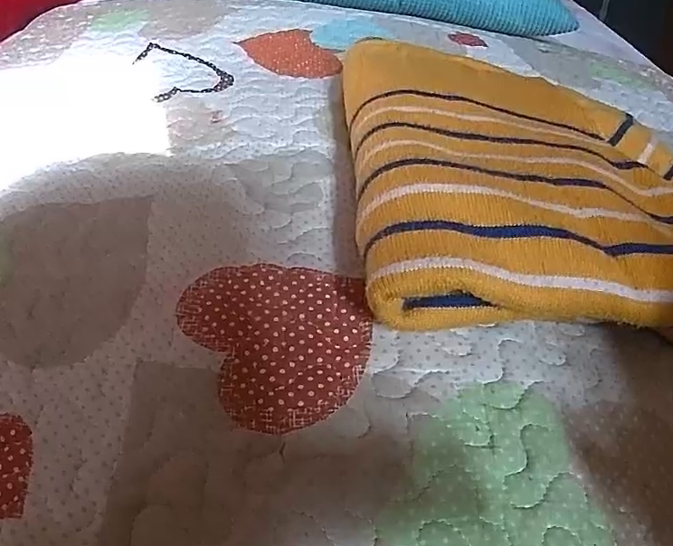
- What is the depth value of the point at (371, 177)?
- From the lens, the point at (371, 177) is about 10.1 inches away.
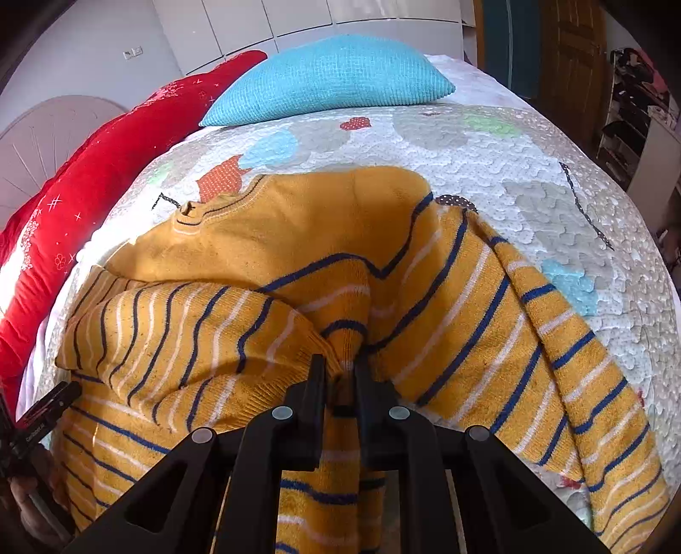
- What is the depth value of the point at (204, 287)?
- From the lens, the point at (204, 287) is about 6.7 inches away.
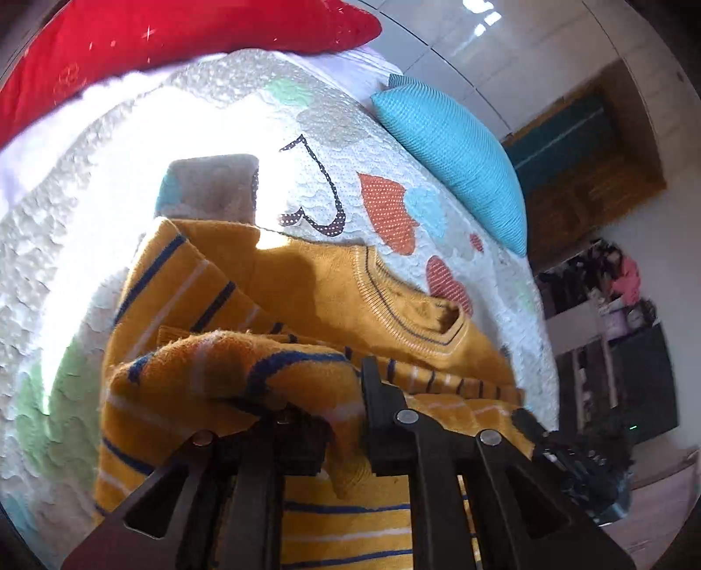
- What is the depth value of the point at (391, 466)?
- From the lens, the point at (391, 466) is about 2.5 inches away.
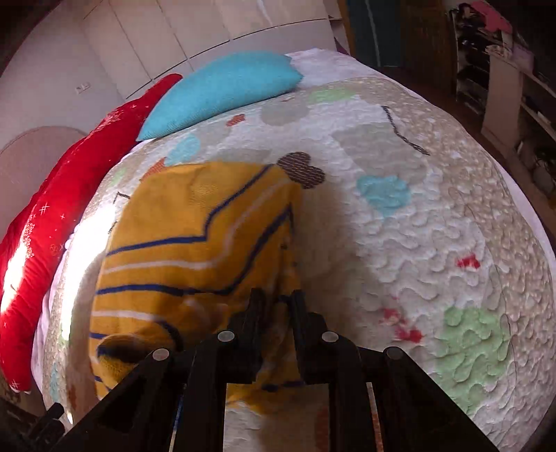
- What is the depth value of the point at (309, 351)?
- From the lens, the point at (309, 351) is about 2.8 inches away.
